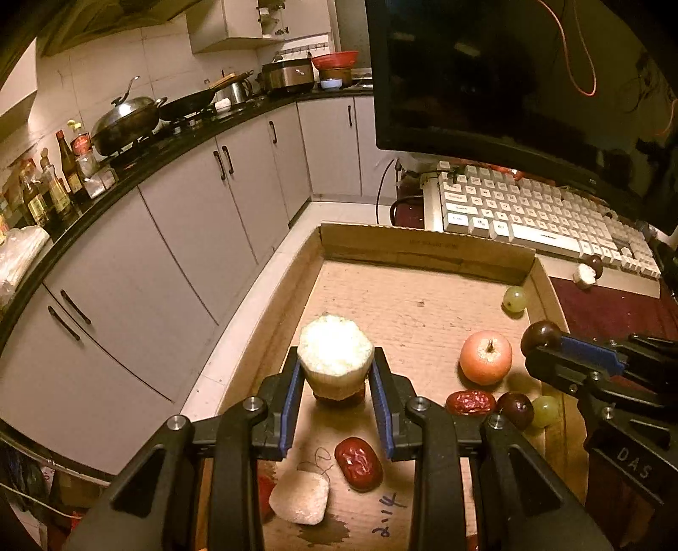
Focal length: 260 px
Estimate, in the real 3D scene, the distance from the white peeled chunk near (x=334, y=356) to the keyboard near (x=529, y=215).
28.5 centimeters

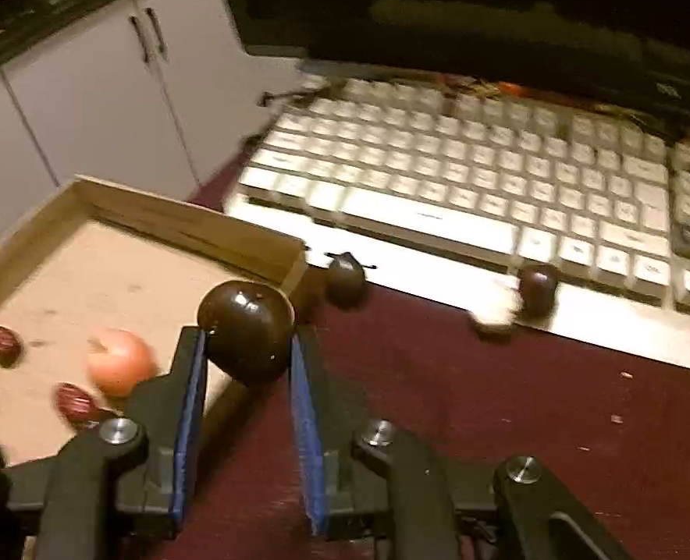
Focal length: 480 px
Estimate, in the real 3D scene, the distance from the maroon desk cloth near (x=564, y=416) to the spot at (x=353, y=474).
17.6 centimeters

